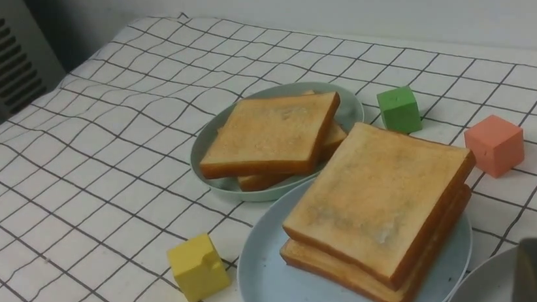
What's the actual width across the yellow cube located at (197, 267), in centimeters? 3.7 cm.
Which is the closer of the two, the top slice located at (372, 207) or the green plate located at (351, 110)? The top slice.
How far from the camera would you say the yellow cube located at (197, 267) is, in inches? 18.2 in.
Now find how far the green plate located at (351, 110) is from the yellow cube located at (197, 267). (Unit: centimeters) 24.4 cm.
